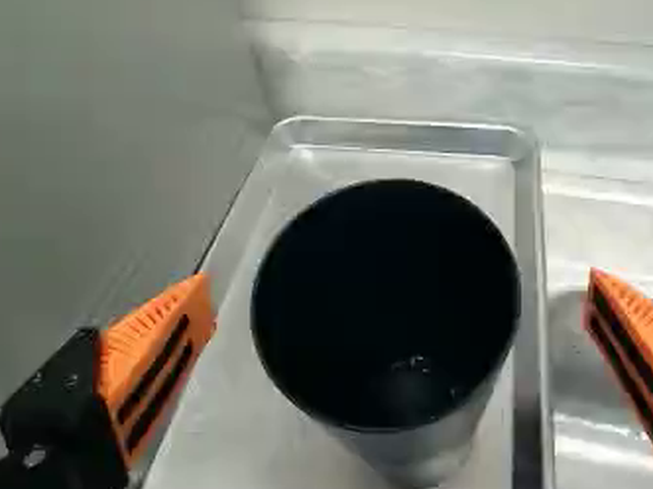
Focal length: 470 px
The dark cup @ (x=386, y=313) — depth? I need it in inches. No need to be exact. 9 inches
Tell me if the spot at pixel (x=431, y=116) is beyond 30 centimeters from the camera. Yes
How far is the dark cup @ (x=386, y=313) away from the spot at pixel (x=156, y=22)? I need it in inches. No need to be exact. 8 inches
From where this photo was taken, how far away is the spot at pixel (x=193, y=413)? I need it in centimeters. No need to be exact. 32 centimeters
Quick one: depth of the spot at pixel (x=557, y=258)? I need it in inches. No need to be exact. 13 inches
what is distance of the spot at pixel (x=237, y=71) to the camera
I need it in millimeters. 347 millimeters
